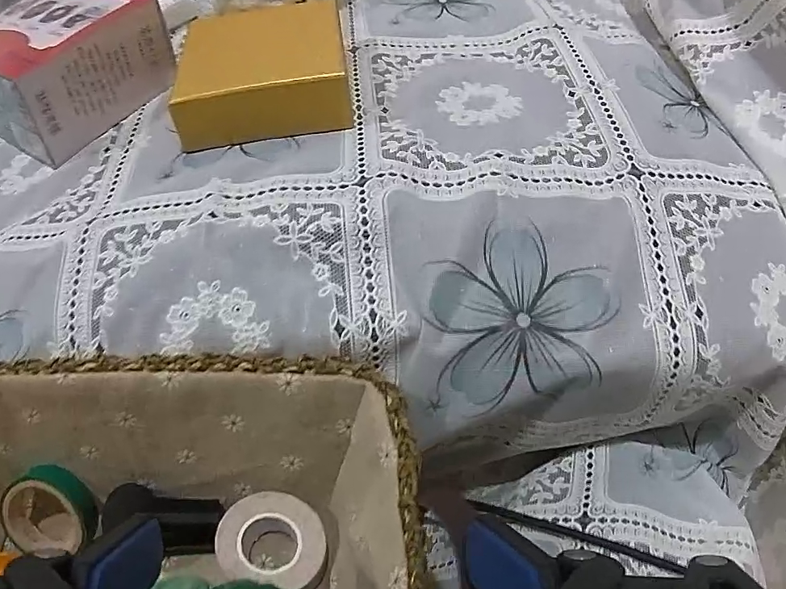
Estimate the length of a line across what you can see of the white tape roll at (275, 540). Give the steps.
Real size ≈ 5.1 cm
Opposite edges: (218, 526), (329, 554)
Size in the image = sqrt((329 - 218)^2 + (554 - 526)^2) = 114 px
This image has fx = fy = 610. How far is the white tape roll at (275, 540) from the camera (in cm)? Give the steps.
Distance from the camera = focal length * real size / size in the image = 610 * 5.1 / 114 = 27.3 cm
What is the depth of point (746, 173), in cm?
22.3
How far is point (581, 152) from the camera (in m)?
0.244
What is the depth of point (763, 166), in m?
0.223
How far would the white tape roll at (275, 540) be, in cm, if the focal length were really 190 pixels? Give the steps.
Distance from the camera = focal length * real size / size in the image = 190 * 5.1 / 114 = 8.5 cm
